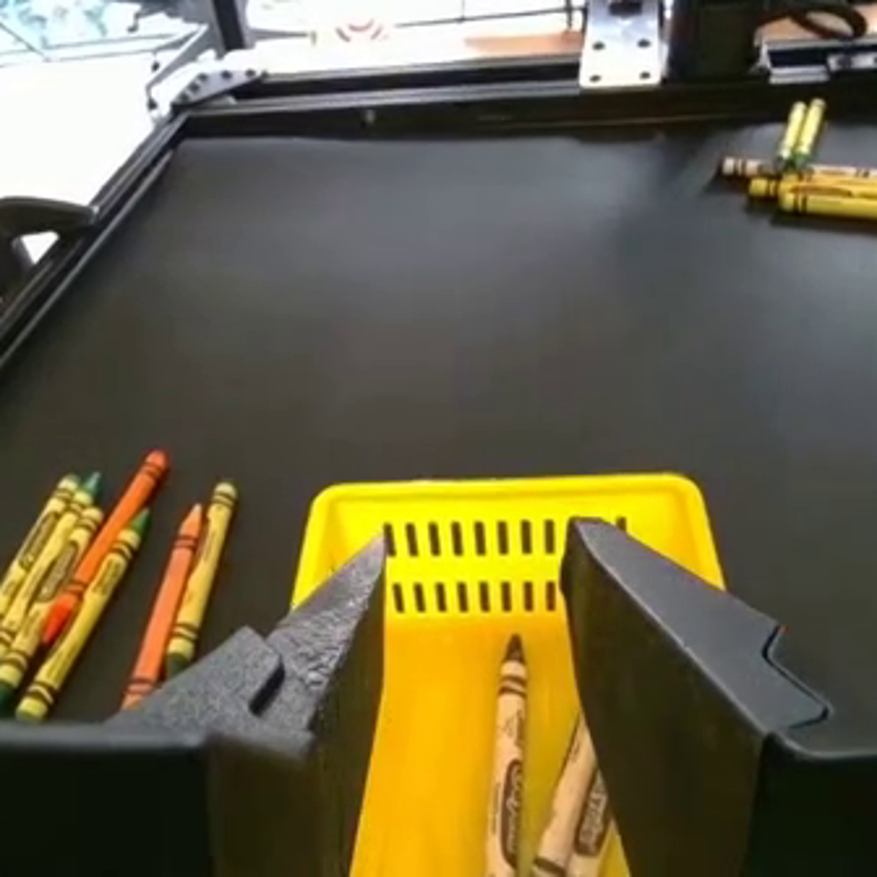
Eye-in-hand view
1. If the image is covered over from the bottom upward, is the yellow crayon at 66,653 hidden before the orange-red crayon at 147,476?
yes
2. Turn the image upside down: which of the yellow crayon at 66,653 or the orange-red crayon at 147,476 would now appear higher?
the yellow crayon
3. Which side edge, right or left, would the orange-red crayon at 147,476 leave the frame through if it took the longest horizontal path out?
right
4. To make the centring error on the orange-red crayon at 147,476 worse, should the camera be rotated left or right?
right
